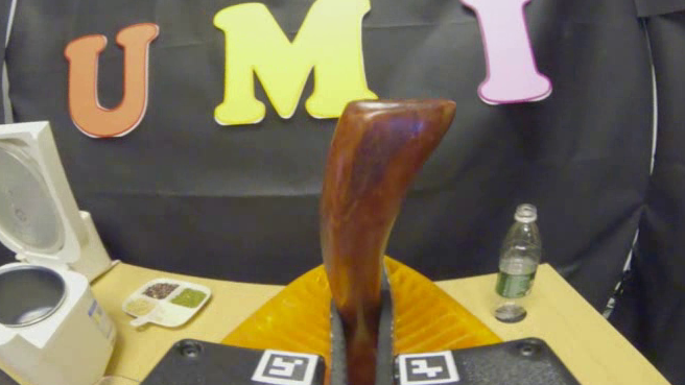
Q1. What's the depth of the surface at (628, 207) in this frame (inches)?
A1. 26.9 inches or so.

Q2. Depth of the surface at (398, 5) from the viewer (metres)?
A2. It's about 0.590 metres away.

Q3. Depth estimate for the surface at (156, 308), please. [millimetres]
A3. The depth is 540 millimetres.

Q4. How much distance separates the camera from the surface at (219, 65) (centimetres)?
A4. 64.2 centimetres from the camera.

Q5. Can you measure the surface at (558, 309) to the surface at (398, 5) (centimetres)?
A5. My estimate is 74.0 centimetres.

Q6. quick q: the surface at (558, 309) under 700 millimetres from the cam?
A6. Yep

